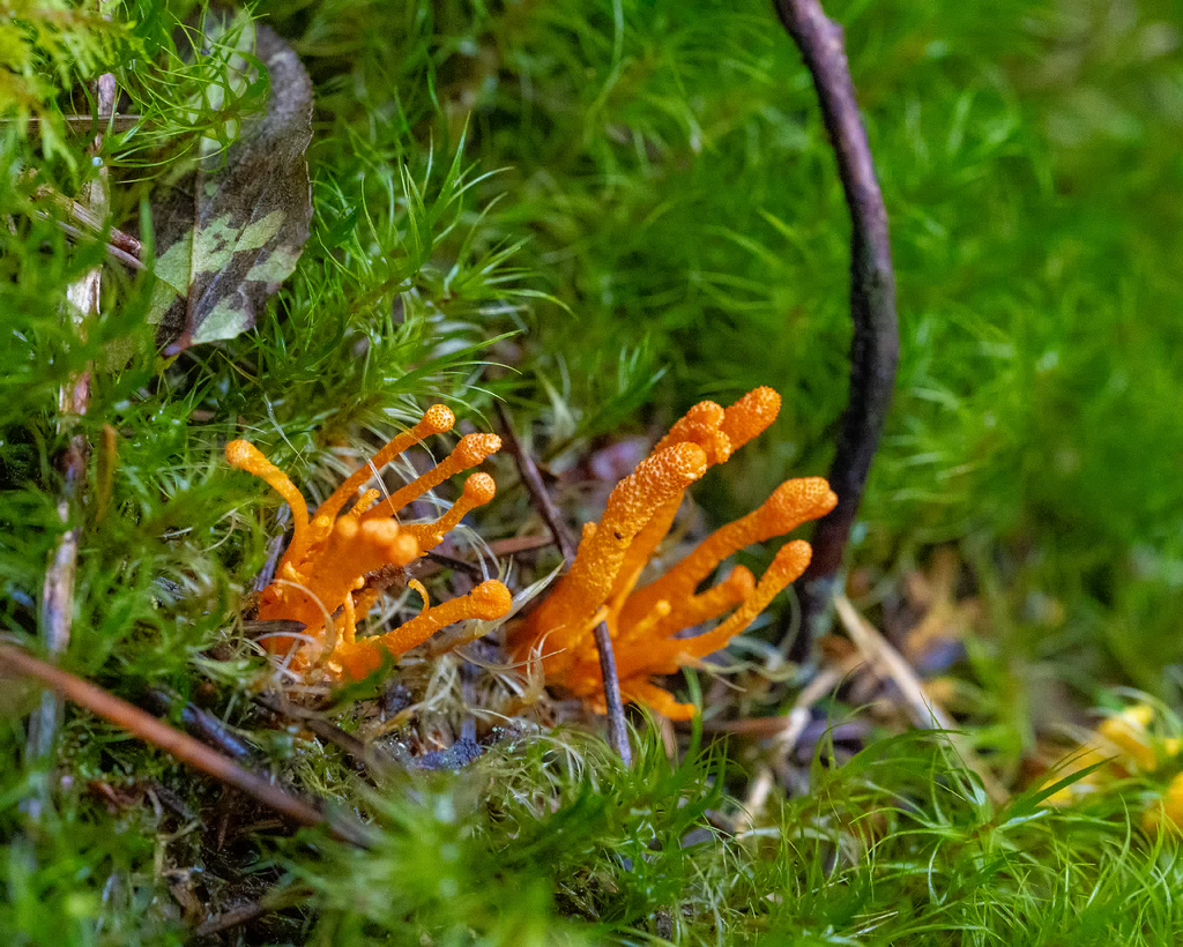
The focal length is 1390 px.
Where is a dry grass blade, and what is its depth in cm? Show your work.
Pixel: (913, 692)
Edge pixels: (834, 599), (1006, 800)
Apparent size = sqrt((1006 - 834)**2 + (800 - 599)**2) = 265 px
Actual size ~ 4.2 cm
Distance from the camera = focal length * actual size / apparent size = 1390 * 4.2 / 265 = 22.0 cm
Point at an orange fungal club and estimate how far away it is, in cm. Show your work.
Pixel: (679, 587)
Edge pixels: (565, 688), (779, 395)
Apparent size = sqrt((779 - 565)**2 + (688 - 395)**2) = 363 px
Actual size ~ 4.5 cm
Distance from the camera = focal length * actual size / apparent size = 1390 * 4.5 / 363 = 17.2 cm
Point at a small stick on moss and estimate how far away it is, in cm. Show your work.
Pixel: (72, 468)
Edge pixels: (37, 817), (108, 72)
Apparent size = sqrt((108 - 37)**2 + (817 - 72)**2) = 748 px
Actual size ~ 8.1 cm
Distance from the camera = focal length * actual size / apparent size = 1390 * 8.1 / 748 = 15.1 cm
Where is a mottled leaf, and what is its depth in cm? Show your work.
Pixel: (237, 210)
Edge pixels: (183, 350), (294, 52)
Apparent size = sqrt((294 - 183)**2 + (350 - 52)**2) = 318 px
Actual size ~ 3.9 cm
Distance from the camera = focal length * actual size / apparent size = 1390 * 3.9 / 318 = 17.0 cm
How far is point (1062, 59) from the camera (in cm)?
27.4
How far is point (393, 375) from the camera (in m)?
0.172
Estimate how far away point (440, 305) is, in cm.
18.3
